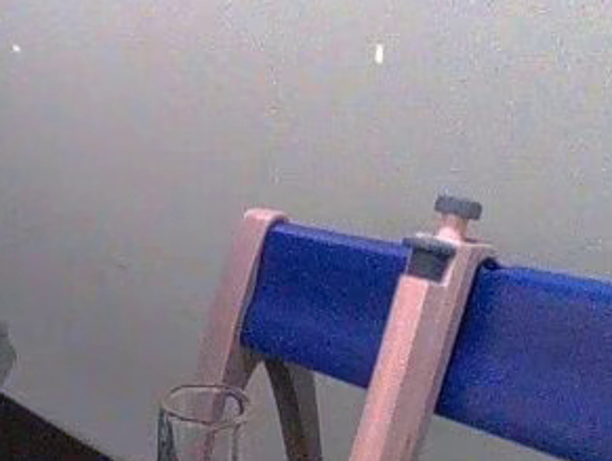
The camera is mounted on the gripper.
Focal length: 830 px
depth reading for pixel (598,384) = 32.2 cm.
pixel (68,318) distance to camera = 78.5 cm.
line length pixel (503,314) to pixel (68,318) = 53.7 cm.
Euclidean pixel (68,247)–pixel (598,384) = 56.3 cm.
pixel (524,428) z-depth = 33.5 cm.
